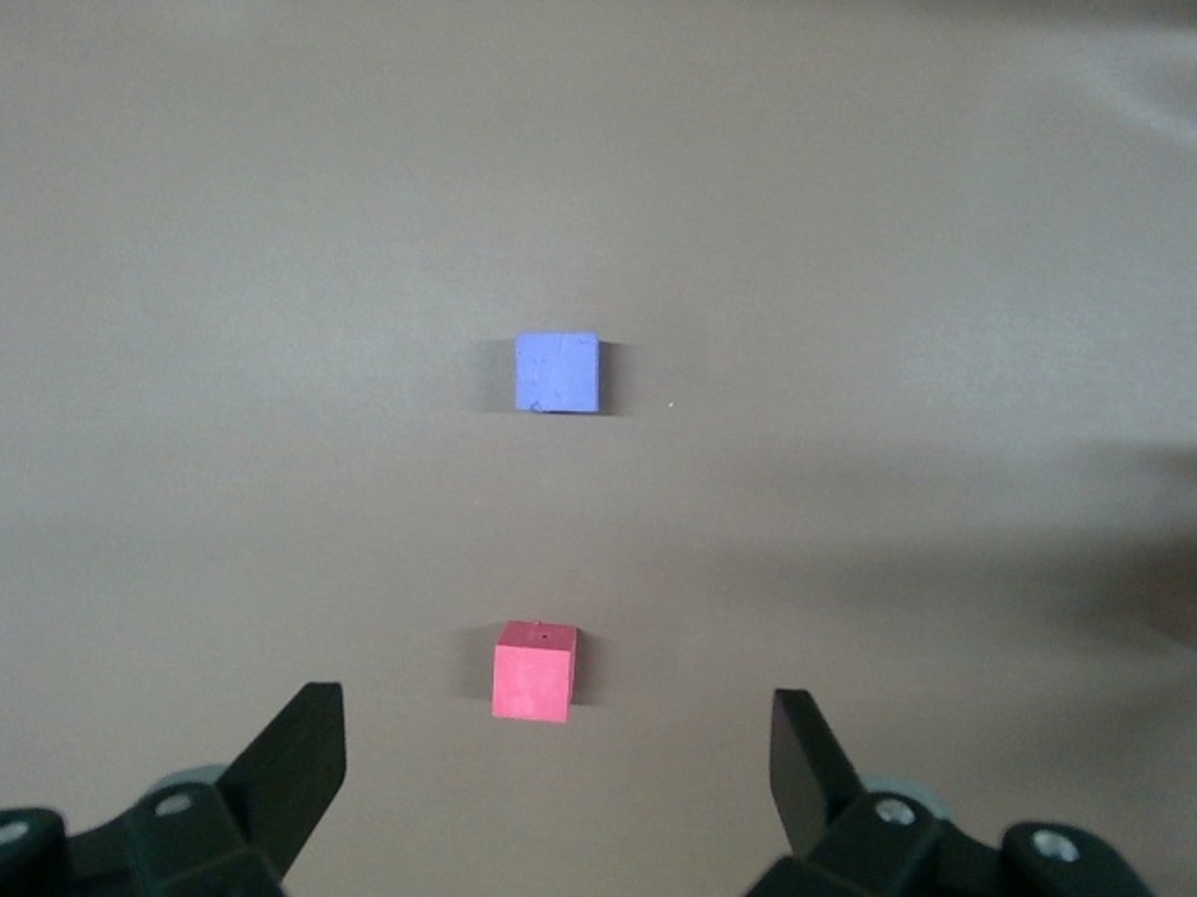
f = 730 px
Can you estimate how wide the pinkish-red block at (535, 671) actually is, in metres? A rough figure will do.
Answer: My estimate is 0.06 metres.
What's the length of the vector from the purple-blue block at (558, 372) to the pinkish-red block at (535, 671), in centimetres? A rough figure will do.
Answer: Estimated: 23 centimetres.
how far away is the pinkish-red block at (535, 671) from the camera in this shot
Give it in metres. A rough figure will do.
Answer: About 0.57 metres from the camera.
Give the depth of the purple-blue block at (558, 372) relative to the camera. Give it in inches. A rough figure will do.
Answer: About 21 inches.
